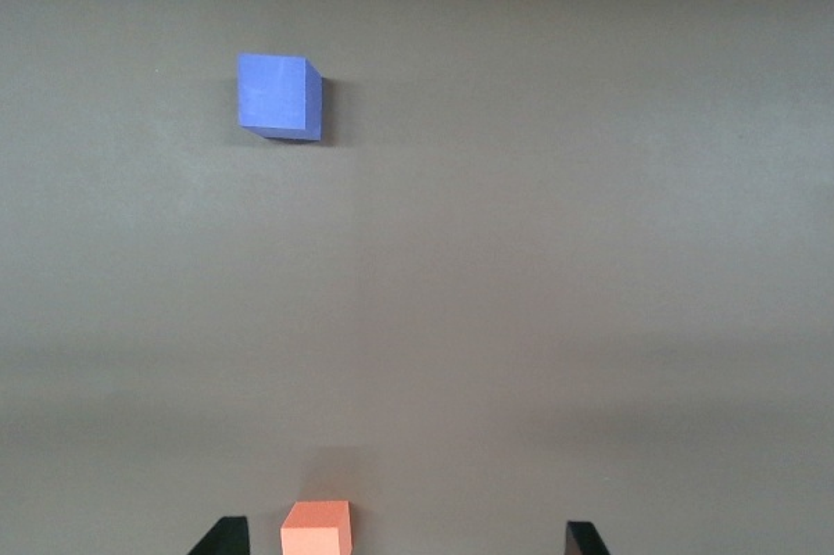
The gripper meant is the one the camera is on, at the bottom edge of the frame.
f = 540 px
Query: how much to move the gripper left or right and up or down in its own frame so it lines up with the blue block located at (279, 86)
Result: 13.3 cm to the left and 24.0 cm up
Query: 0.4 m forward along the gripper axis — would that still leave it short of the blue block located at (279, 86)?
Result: no
